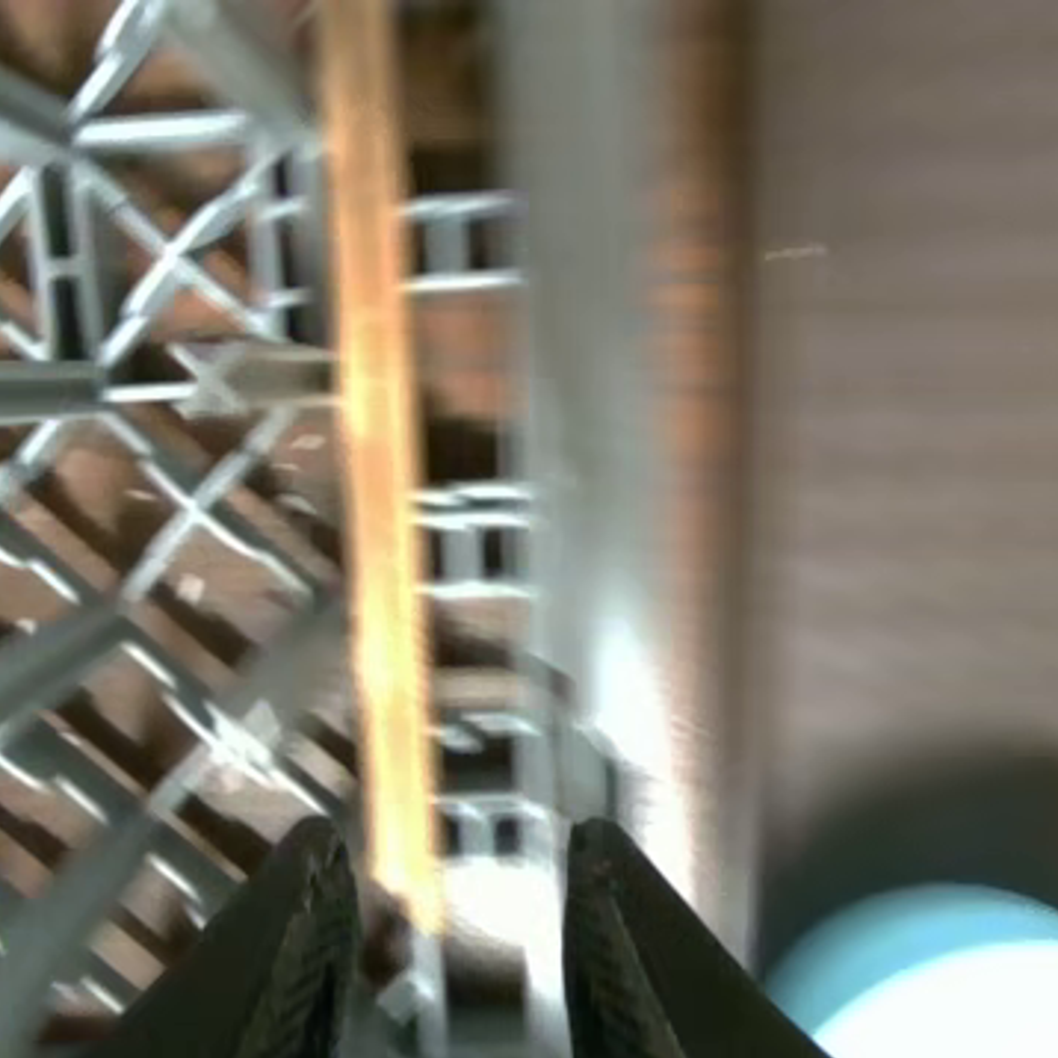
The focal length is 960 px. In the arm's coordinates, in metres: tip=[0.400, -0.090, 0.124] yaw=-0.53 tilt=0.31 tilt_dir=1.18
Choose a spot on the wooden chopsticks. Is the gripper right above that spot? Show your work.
Wooden chopsticks: pixel (376, 533)
Where the gripper would land: (460, 610)
Gap right in the picture ≈ -0.019 m
Gap up in the picture ≈ 0.018 m
Picture right, in the arm's axes = (cos(yaw), sin(yaw)) = (cos(-0.53), sin(-0.53)) = (0.863, -0.506)
Picture up, in the arm's axes = (-sin(yaw), cos(yaw)) = (0.506, 0.863)
Move = gap right × picture right + gap up × picture up = -0.019 × (0.863, -0.506) + 0.018 × (0.506, 0.863) = (-0.007, 0.025) m
Target = tip + move = (0.400, -0.090) + (-0.007, 0.025) = (0.393, -0.065) m
Length of the move = √((-0.007)² + 0.025²) = 0.026 m
Lined up (within 0.02 m)? 0.026 ≥ 0.02, so no
